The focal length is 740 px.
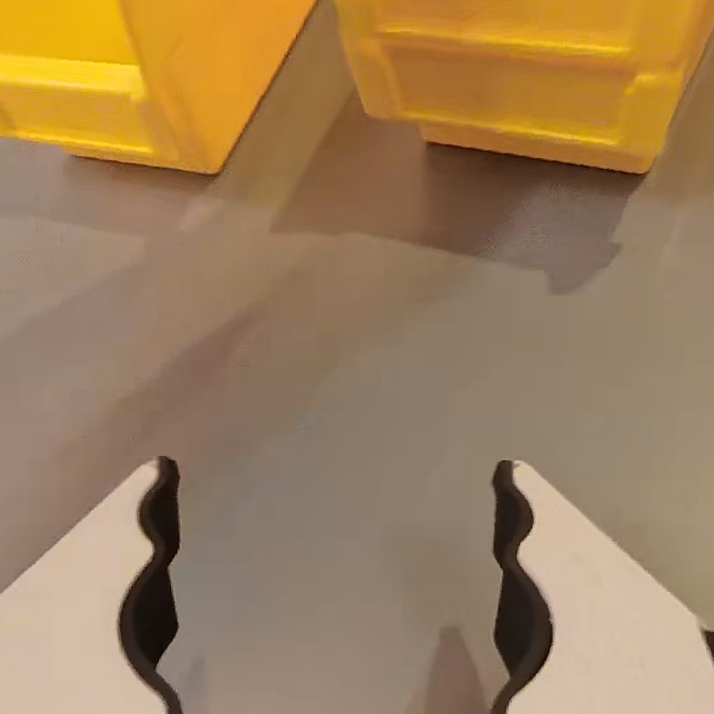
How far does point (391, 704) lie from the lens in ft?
0.598

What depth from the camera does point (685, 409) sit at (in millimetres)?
213

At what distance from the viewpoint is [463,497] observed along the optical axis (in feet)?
0.700

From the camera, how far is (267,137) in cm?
32.3

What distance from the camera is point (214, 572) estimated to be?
218 mm

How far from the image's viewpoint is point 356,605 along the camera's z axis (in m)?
0.202

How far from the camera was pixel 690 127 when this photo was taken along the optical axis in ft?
0.889

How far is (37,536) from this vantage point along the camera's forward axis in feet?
0.793

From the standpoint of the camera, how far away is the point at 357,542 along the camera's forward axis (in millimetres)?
212
